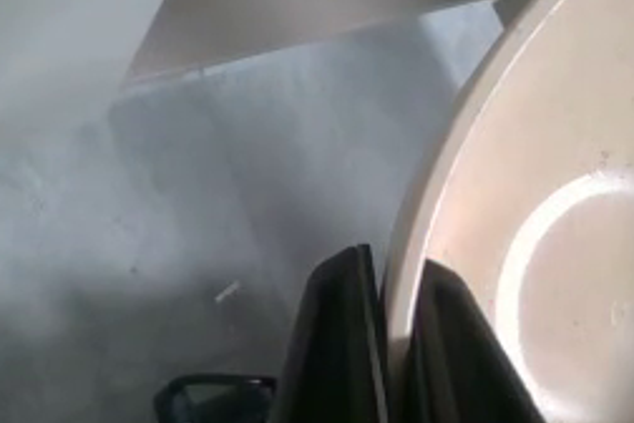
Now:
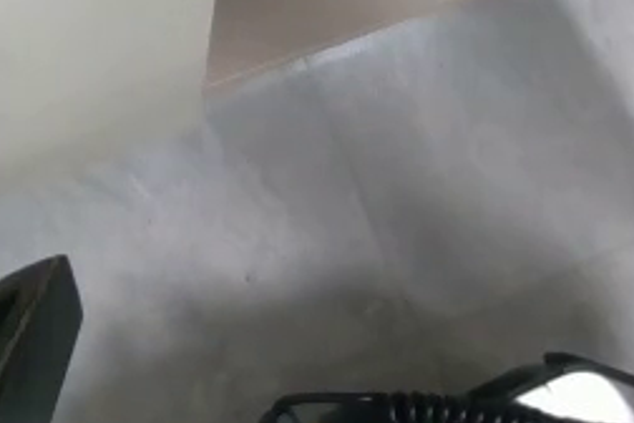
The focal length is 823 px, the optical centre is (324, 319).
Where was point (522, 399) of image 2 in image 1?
hidden
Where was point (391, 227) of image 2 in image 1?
[269, 233]
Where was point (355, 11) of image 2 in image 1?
[257, 31]
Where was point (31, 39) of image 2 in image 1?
[2, 27]
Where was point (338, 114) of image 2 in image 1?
[227, 123]
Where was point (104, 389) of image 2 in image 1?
out of view
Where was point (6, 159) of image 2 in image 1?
out of view
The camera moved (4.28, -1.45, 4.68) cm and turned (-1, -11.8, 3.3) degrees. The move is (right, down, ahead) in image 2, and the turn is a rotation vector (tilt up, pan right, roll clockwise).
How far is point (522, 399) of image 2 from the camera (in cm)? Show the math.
Same point in image 1: hidden, so can't triangulate
Depth ≈ 47.9 cm
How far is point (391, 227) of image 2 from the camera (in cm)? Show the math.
Same point in image 1: (269, 233)
Lens distortion: small
Without the rotation = (269, 233) rotated by (1, 11.8, -3.3) degrees = (434, 216)
Parallax in x = 434 - 391 = 43 px
Pixels from centre = 434 - 324 = 110 px
Depth = (focal length · move right - pixels from centre · move ahead) / parallax = (823 · 4.28 - 110 · 4.68) / 43 = (3522.44 - 514.8) / 43 = 3007.64 / 43 = 69.9 cm
